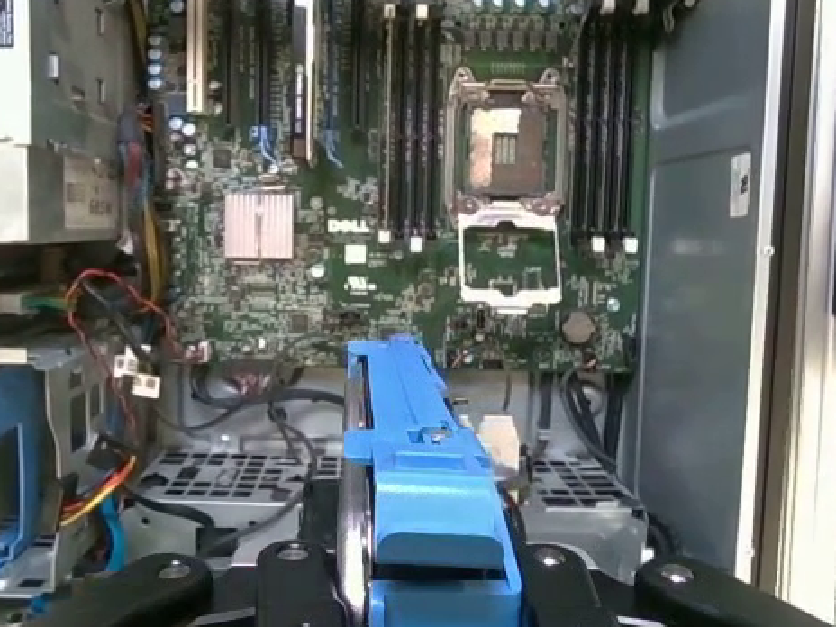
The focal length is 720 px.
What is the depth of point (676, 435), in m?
0.41
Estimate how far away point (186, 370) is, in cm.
49.1
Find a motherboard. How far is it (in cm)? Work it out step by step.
Position in the image: (402, 101)
Edges: (157, 132), (645, 132)
Span in the image = 645 - 157 = 488 px
Real span ~ 31.6 cm
Distance from the camera = focal length * real span / span in the image = 720 * 31.6 / 488 = 46.6 cm
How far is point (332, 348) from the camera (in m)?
0.47
